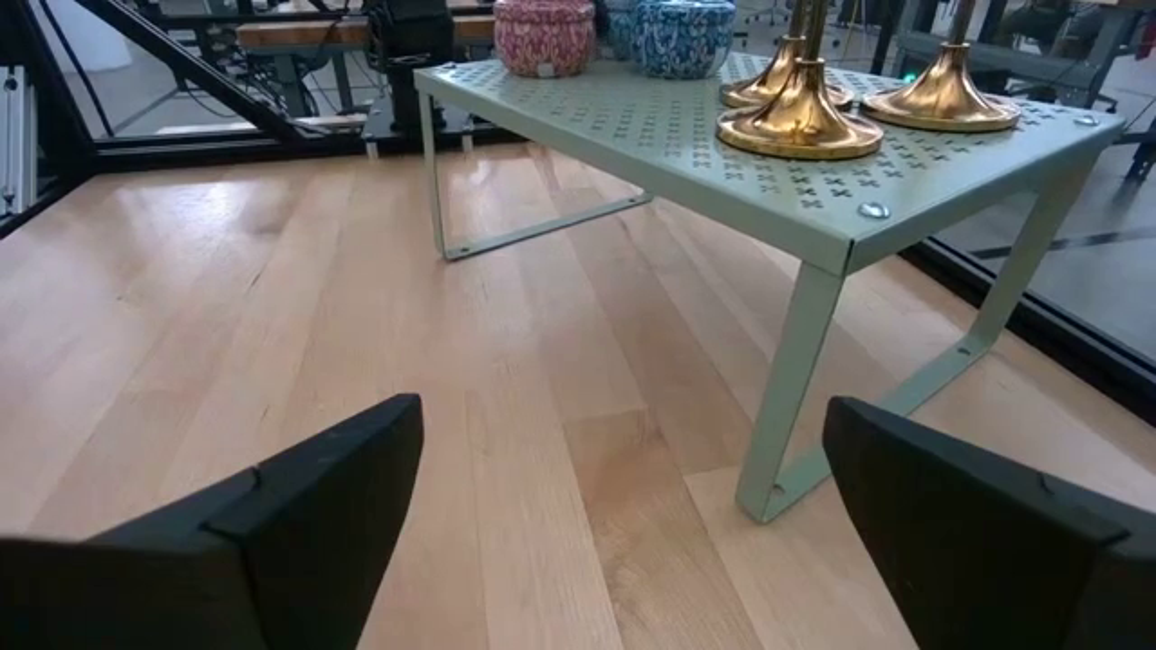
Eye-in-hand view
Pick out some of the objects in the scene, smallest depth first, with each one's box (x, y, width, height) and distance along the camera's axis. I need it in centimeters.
1. brass candlestick: [715, 0, 168, 159], 22.7 cm
2. brass candlestick: [862, 0, 159, 132], 25.5 cm
3. brass candlestick: [721, 2, 133, 108], 28.5 cm

